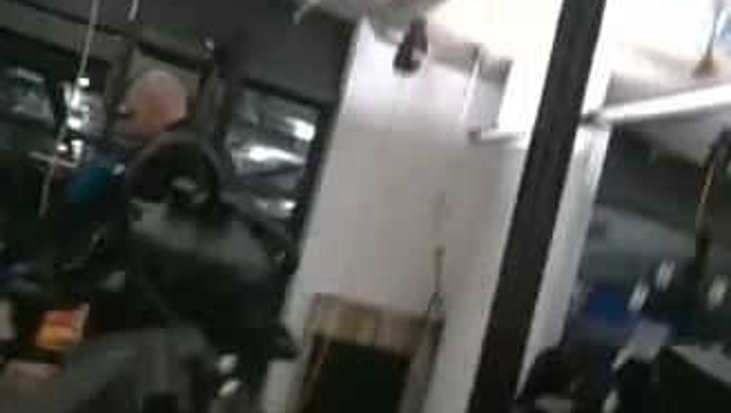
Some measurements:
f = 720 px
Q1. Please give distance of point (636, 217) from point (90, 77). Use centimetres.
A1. 365

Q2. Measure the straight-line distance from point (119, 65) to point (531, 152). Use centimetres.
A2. 429

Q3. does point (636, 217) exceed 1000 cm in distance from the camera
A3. no

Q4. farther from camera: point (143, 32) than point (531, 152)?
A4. yes

